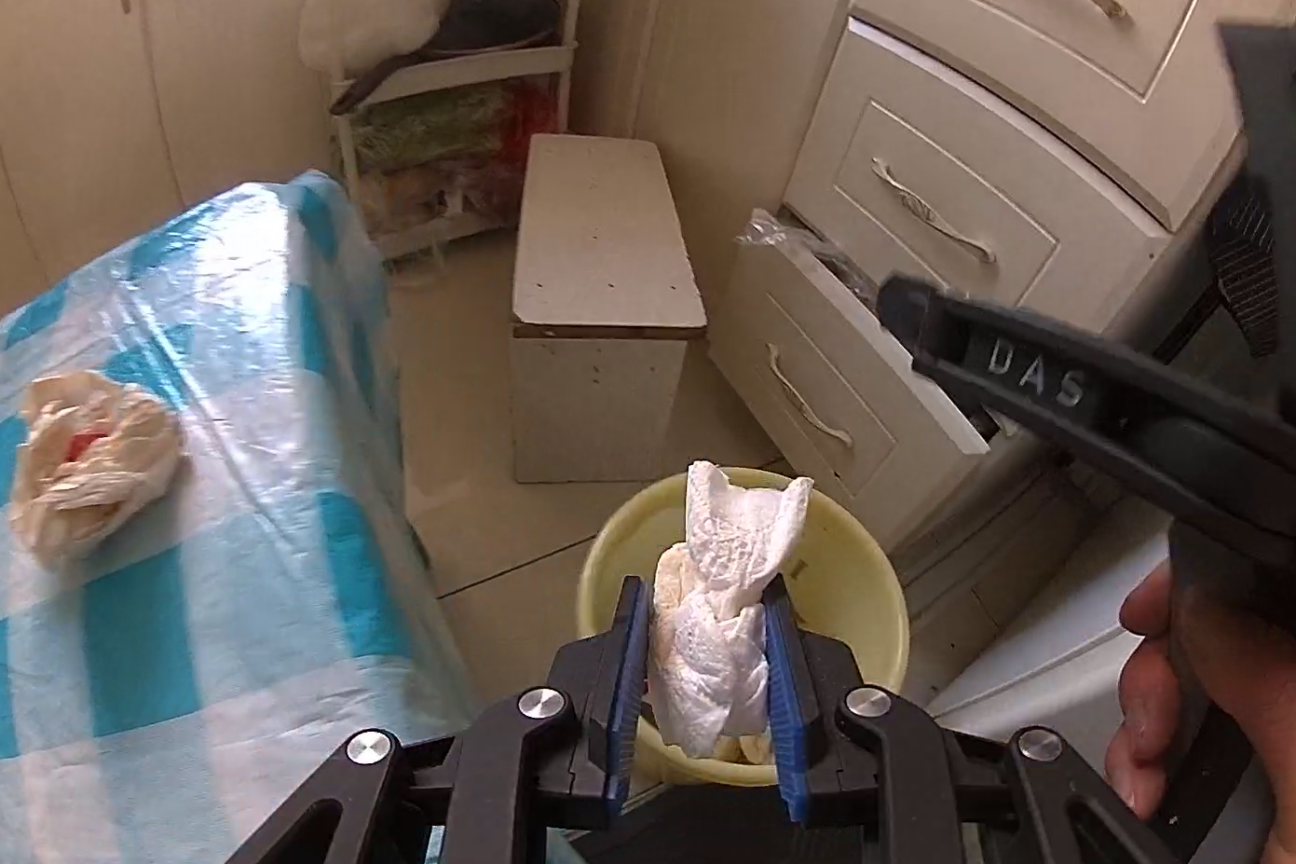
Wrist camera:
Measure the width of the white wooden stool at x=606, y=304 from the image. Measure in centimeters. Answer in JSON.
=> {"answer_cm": 16.6}
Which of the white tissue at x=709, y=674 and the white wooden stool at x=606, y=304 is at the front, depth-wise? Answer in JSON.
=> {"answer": "white tissue"}
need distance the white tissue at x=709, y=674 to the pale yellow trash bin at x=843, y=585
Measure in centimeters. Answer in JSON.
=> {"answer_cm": 34.6}
